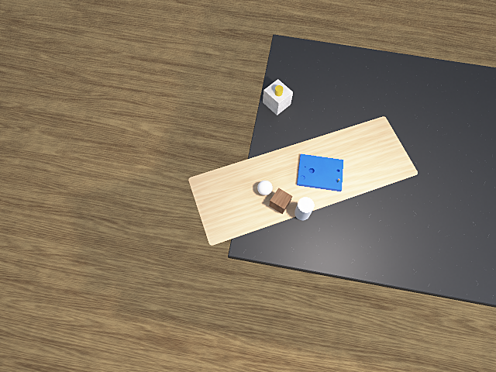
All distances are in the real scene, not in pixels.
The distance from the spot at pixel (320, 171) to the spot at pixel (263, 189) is 18.5 centimeters.
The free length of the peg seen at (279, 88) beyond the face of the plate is 2.2 centimeters.
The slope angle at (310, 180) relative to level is 1°.
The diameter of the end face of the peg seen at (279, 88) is 2.4 centimeters.
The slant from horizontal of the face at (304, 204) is 0°.
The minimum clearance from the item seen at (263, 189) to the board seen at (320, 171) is 7.5 centimeters.
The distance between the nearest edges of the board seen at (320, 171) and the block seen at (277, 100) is 15.7 centimeters.
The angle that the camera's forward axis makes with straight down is 23°.
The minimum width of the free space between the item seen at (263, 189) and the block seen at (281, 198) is 1.4 centimeters.
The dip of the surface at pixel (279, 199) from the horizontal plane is 1°.
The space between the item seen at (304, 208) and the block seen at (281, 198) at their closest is 2.3 centimeters.
